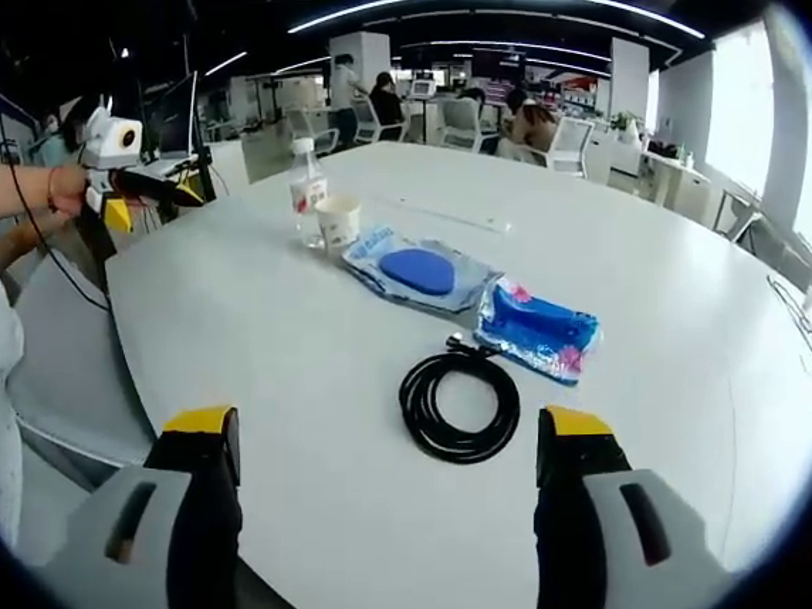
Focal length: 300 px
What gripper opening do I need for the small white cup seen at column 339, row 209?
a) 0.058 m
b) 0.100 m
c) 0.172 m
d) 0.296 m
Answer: a
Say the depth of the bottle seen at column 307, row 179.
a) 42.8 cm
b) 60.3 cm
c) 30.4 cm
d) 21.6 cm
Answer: a
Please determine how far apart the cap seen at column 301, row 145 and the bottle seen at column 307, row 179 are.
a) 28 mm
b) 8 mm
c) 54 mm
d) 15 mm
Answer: c
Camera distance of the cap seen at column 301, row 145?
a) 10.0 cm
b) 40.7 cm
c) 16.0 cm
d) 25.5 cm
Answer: b
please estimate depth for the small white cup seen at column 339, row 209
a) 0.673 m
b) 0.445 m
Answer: b
